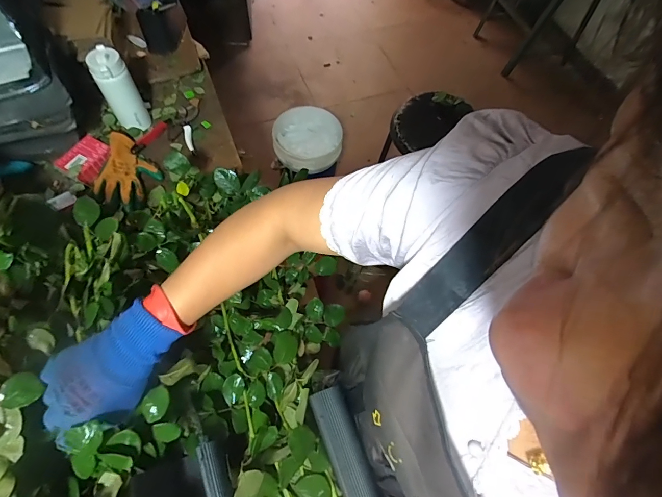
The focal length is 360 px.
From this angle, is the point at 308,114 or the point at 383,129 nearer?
the point at 308,114

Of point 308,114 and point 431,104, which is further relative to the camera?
point 308,114

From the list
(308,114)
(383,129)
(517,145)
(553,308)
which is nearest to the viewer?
(553,308)

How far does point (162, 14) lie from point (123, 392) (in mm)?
1044

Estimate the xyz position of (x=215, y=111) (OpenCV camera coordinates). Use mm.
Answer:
(-311, -370, 969)

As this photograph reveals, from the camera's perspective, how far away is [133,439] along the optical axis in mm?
400

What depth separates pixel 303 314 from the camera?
642mm

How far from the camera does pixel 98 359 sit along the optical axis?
14.96 inches

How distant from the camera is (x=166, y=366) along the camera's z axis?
584 mm

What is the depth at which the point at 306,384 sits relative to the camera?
0.55 m

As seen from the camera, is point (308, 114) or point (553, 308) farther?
point (308, 114)

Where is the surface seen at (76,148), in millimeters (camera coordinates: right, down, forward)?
(-588, -230, 827)

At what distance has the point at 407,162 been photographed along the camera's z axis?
0.958 ft

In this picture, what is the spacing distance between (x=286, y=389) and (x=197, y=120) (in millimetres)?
720

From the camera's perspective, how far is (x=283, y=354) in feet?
1.93

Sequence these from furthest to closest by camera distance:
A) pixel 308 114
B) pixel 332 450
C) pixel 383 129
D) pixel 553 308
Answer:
1. pixel 383 129
2. pixel 308 114
3. pixel 332 450
4. pixel 553 308

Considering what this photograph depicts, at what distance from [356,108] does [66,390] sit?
208.9 centimetres

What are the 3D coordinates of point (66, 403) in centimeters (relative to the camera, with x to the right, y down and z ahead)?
(-27.0, 15.8, 36.5)

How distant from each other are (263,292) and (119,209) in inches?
15.55

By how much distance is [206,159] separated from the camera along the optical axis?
902 mm

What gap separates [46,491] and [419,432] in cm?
40.7

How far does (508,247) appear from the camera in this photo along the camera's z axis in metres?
0.23

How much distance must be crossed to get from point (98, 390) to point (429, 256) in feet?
1.20
